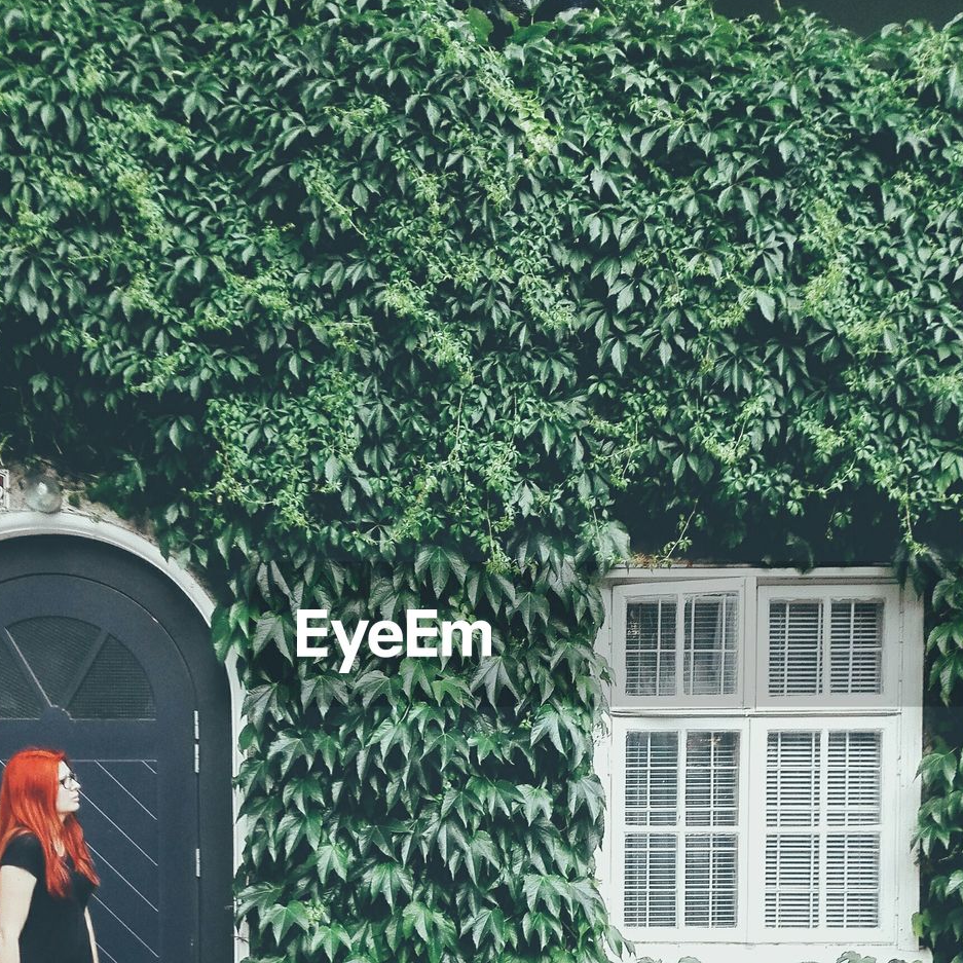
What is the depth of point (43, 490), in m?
5.418
